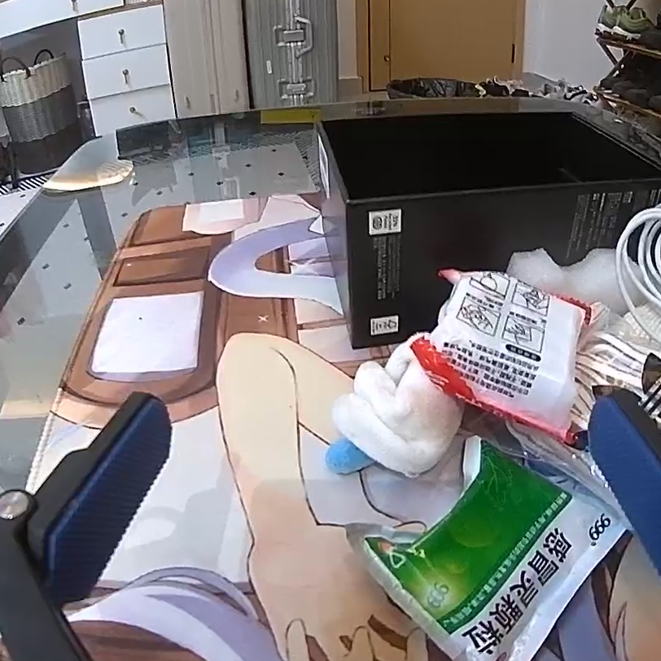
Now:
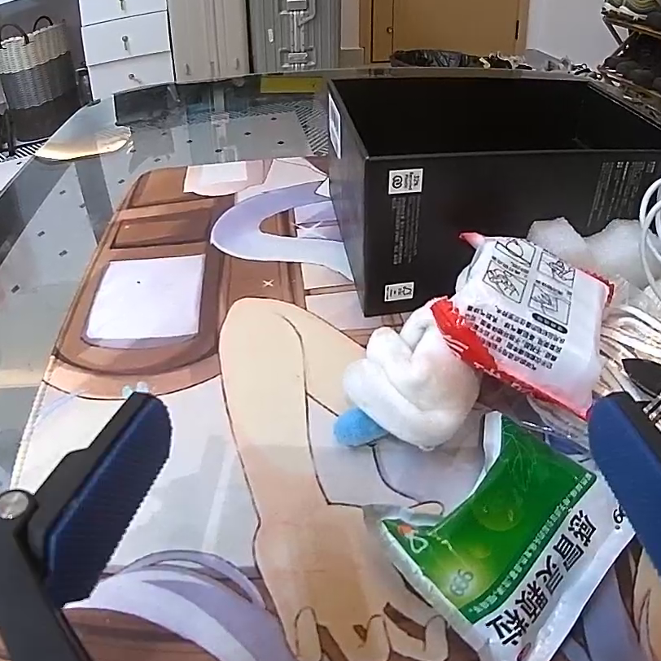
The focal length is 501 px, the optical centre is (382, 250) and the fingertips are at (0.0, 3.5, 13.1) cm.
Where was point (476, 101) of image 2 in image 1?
[460, 137]
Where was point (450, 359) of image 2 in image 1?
[432, 391]
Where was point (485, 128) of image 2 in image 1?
[470, 162]
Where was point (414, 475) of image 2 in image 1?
[399, 498]
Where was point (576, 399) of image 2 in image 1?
[554, 421]
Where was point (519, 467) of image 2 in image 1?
[495, 488]
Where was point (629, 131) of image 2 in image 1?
[614, 160]
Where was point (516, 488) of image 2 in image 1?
[491, 507]
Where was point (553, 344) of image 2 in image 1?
[528, 372]
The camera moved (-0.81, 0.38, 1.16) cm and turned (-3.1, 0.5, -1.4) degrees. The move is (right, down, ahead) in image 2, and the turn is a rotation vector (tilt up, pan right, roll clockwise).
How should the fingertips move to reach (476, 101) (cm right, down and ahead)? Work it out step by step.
Match in image 1: (460, 137)
Lens distortion: too large to triangulate
Depth: about 29.1 cm
Right of the camera: about 5.7 cm
Down from the camera: about -9.0 cm
Offset = (right, down, depth) - fingertips = (5.7, -9.0, 29.1) - (0.0, 3.5, 13.1) = (5.7, -12.5, 16.0) cm
Is that point where the fingertips would close? no
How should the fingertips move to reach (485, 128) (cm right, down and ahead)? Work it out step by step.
Match in image 1: (470, 162)
Lens distortion: too large to triangulate
Depth: about 30.1 cm
Right of the camera: about 6.4 cm
Down from the camera: about -7.6 cm
Offset = (right, down, depth) - fingertips = (6.4, -7.6, 30.1) - (0.0, 3.5, 13.1) = (6.4, -11.1, 17.0) cm
Is that point where the fingertips would close? no
